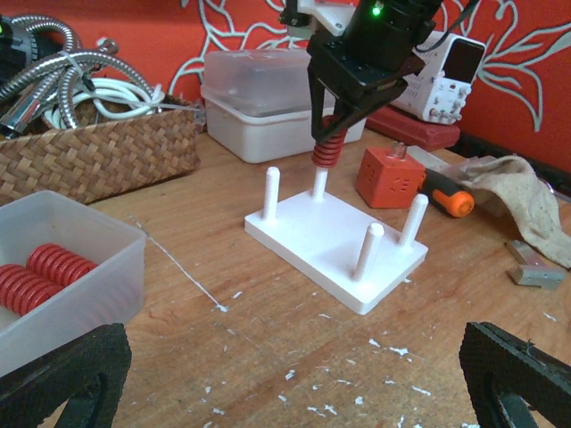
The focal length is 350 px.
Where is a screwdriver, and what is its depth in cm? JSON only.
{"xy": [442, 192], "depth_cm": 44.6}
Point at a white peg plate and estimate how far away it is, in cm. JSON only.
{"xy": [335, 245], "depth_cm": 35.0}
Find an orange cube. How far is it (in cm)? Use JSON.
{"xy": [390, 176], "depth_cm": 41.9}
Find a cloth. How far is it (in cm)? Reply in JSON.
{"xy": [526, 201], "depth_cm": 38.9}
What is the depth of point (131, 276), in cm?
24.2
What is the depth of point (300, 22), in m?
0.314
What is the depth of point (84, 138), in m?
0.342
